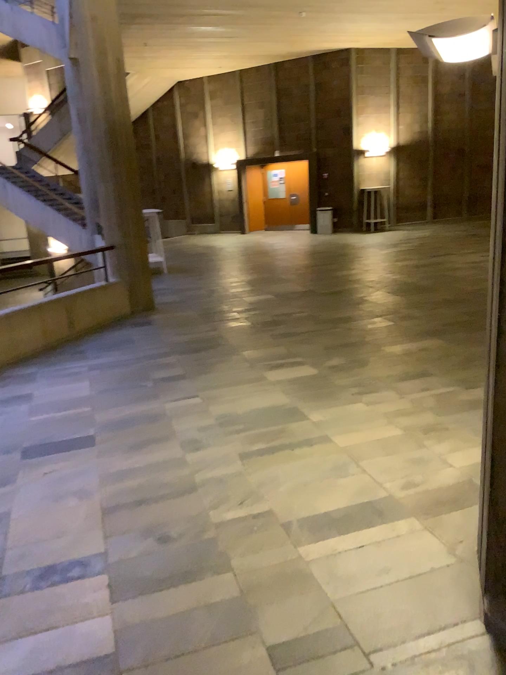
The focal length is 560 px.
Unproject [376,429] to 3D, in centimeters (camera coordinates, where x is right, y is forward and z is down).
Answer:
(80, 358, 64)

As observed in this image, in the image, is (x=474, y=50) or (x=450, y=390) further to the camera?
(x=450, y=390)

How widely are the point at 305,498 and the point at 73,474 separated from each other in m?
1.37

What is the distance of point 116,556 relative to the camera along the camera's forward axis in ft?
8.22

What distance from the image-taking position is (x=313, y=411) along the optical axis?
3.93 meters

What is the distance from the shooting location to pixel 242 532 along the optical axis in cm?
262

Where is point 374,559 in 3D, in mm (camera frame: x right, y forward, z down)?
(517, 2367, 967)

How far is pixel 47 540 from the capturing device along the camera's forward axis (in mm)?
2654

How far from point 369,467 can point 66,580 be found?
1.65m

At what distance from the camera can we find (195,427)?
3.79 metres

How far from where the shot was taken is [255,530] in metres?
2.63

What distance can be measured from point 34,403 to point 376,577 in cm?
314

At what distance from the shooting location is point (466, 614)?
205 centimetres

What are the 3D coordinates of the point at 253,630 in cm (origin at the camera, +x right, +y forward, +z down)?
(0, 204, 109)

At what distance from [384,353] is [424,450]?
1.80 m

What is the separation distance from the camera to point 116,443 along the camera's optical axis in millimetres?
3635

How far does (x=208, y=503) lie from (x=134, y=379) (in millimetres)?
2140

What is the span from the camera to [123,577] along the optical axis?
2.36 m

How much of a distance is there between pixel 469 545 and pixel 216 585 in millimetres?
1093
